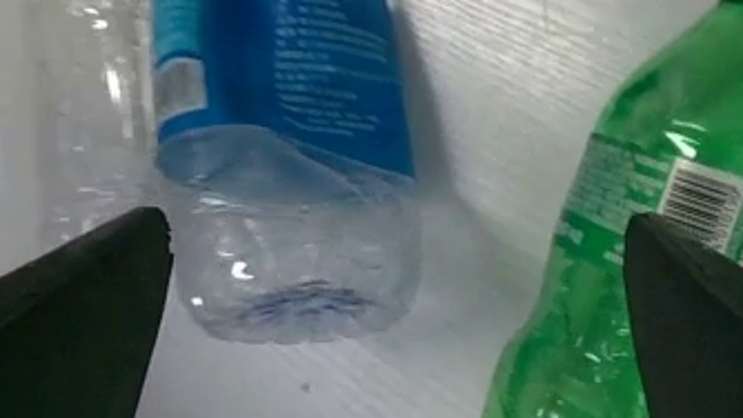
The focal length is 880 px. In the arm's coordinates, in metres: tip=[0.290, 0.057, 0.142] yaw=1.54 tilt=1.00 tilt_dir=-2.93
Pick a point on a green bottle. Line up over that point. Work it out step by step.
Green bottle: at (710, 141)
Where the gripper would land: (556, 214)
Gap right in the picture ~ 0.049 m
Gap up in the picture ~ 0.019 m
Picture right, in the arm's axes = (cos(yaw), sin(yaw)) = (cos(1.54), sin(1.54)) = (0.031, 1.000)
Picture up, in the arm's axes = (-sin(yaw), cos(yaw)) = (-1.000, 0.031)
Move = gap right * picture right + gap up * picture up = 0.049 * (0.031, 1.000) + 0.019 * (-1.000, 0.031) = (-0.017, 0.050) m
New position = tip + move = (0.290, 0.057) + (-0.017, 0.050) = (0.273, 0.107) m
Distance to move = sqrt((-0.017)**2 + 0.050**2) = 0.053 m
Lined up to begin with (within 0.02 m)? 0.053 >= 0.02, so no
